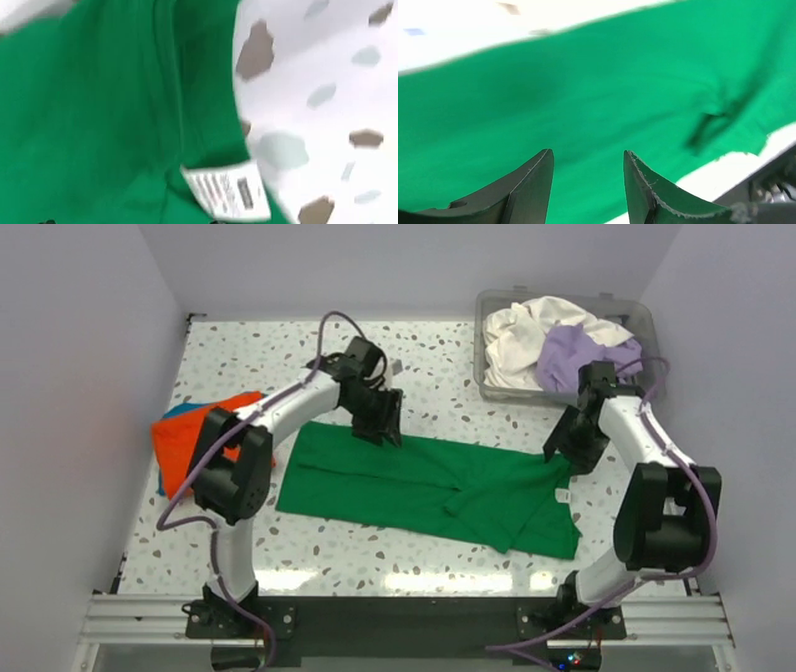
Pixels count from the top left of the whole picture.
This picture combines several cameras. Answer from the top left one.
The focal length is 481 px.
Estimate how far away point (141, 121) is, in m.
0.186
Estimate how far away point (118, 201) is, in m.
0.210
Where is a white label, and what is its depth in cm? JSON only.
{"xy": [227, 191], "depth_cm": 20.5}
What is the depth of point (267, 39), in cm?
16.8
